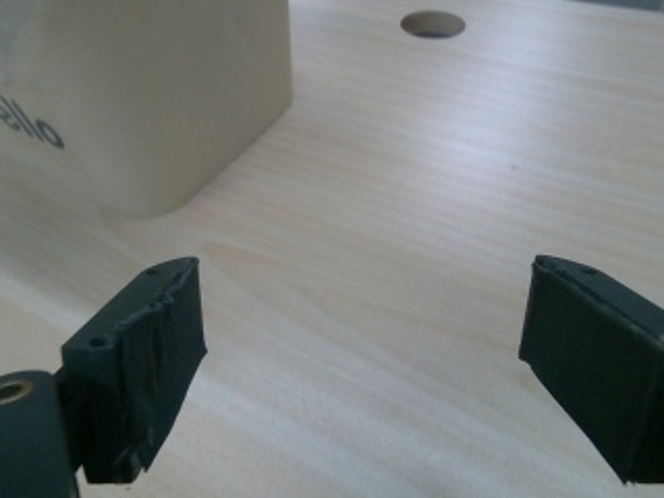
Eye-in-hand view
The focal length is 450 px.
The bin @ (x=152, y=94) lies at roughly 18.5 cm from the camera.
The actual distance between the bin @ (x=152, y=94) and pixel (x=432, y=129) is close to 15.6 cm.
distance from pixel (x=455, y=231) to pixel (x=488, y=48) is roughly 18.2 cm
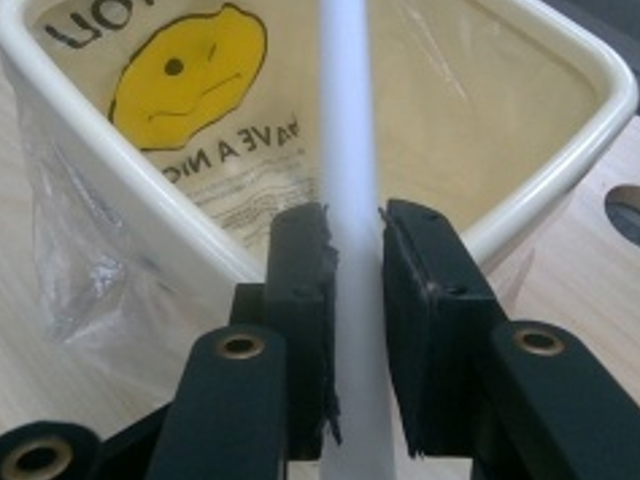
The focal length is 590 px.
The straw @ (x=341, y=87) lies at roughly 12.4 cm from the camera.
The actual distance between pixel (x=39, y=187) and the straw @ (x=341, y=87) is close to 11.4 cm.
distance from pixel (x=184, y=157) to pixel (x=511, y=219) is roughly 18.7 cm
